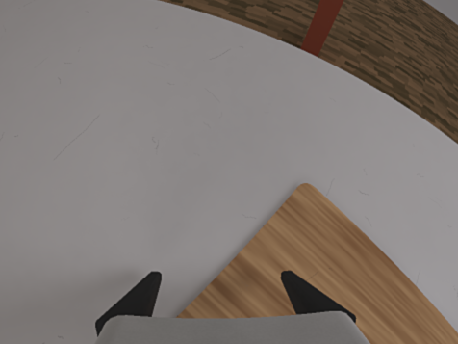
the spot at (75, 7) offset from gripper (L/R) (inches):
left: 7
the spot at (311, 226) left or right of hand:
right
Aim at the spot at (75, 7) image vertical direction:
up
axial distance tip to the spot at (75, 7) (inches):
7
